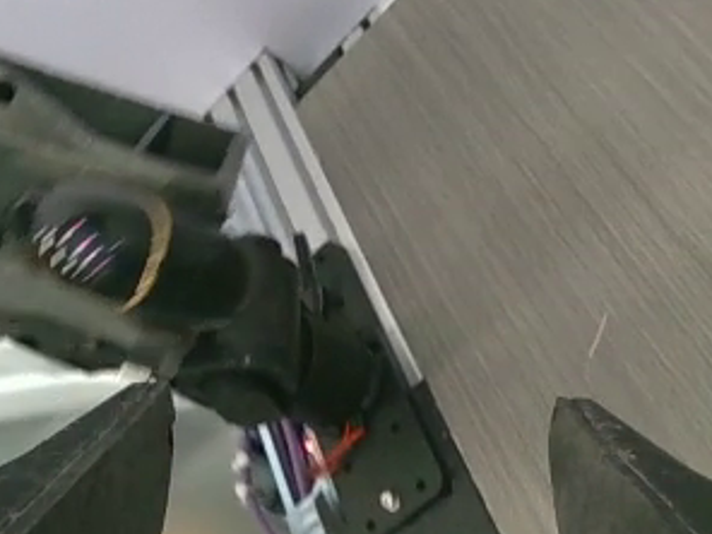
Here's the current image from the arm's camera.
Operator: Guess how far the spot at (489, 448) is from the lens. Give it in centimetres.
Robot: 50.1
Operator: Can you tell how far the spot at (220, 364) is from the camera? Give it in centimetres.
Robot: 45.3
Operator: Is the spot at (229, 66) in front of the spot at (402, 443), as seen from the camera? Answer yes or no.
Robot: No.
Operator: Give me the range from the camera to the spot at (75, 63). Give it in centimetres.
Robot: 72.3
Operator: What distance is the spot at (292, 244) from the camera at? Give it in centimetres.
Robot: 66.5
